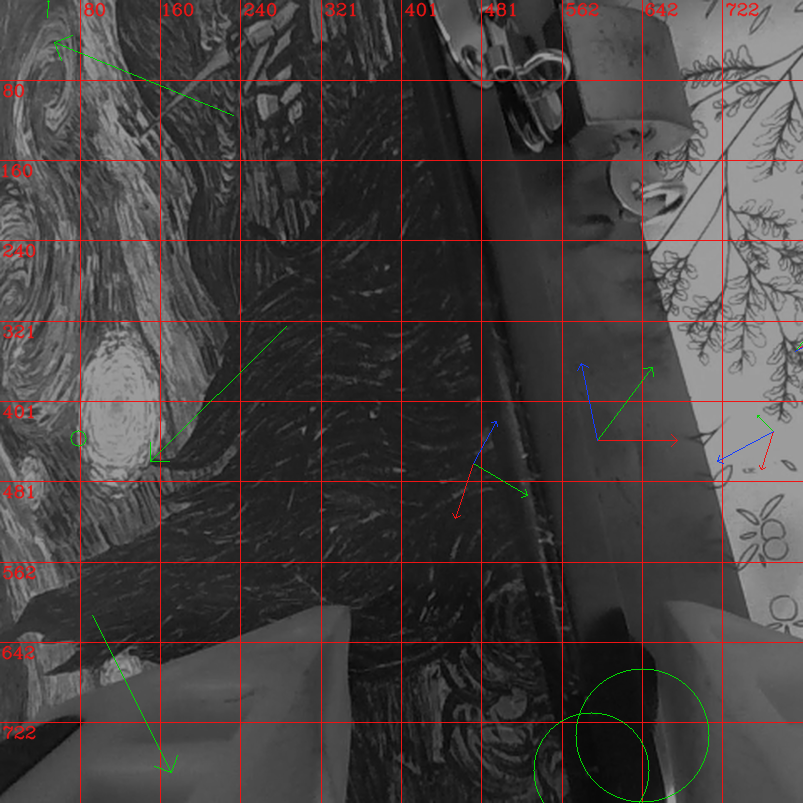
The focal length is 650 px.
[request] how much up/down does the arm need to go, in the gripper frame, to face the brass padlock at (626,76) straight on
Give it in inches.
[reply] 2.9 up
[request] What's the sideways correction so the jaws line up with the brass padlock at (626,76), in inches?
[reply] 0.8 right
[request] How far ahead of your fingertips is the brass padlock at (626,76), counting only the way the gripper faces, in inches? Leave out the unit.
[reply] 2.0
